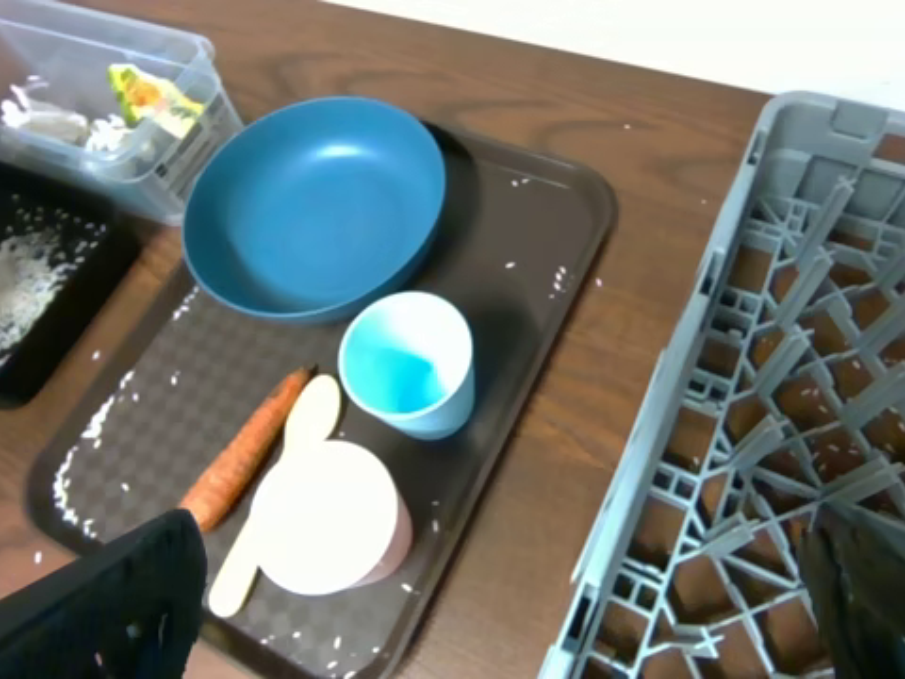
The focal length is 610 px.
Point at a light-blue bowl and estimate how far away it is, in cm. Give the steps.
Pixel: (315, 204)
Opposite edges: (187, 210), (440, 210)
Span in the image = 440 − 187 = 253 px
Physical span ≈ 19.4 cm
Distance = focal length × physical span / span in the image = 610 × 19.4 / 253 = 46.8 cm
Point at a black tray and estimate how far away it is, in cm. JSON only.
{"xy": [528, 210], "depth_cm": 48.0}
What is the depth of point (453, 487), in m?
0.393
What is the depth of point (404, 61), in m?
0.575
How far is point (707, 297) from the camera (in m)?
0.323
